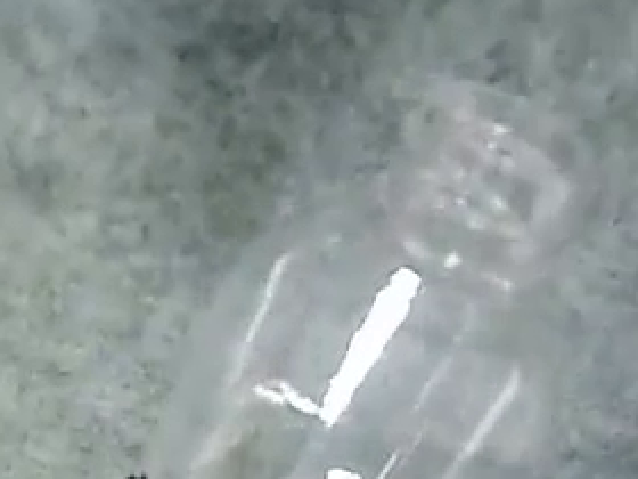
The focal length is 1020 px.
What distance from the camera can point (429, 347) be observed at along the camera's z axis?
5.71 inches

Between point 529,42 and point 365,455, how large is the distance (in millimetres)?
66

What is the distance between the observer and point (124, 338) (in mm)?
141

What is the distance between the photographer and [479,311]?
142 mm

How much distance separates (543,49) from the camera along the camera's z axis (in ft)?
0.40

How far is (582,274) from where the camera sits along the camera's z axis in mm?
140

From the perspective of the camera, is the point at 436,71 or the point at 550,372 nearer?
the point at 436,71

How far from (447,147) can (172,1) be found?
0.04 metres

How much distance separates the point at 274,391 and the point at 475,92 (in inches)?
2.04

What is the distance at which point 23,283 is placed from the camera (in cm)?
13.5

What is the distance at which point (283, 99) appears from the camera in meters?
0.12

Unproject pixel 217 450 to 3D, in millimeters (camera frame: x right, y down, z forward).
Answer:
(-15, 32, 153)

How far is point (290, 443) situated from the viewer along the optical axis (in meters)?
0.15

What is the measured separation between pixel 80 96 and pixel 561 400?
0.08m

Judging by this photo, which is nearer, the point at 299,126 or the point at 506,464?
the point at 299,126

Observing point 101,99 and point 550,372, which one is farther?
point 550,372

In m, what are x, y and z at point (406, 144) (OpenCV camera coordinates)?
(0.011, -0.011, 0.128)

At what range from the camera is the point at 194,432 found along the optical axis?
15.1 centimetres

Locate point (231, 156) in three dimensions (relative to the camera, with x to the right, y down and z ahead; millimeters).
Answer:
(-11, -10, 127)

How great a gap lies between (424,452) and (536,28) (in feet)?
0.22

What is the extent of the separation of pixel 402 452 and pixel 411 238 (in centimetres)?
3.8
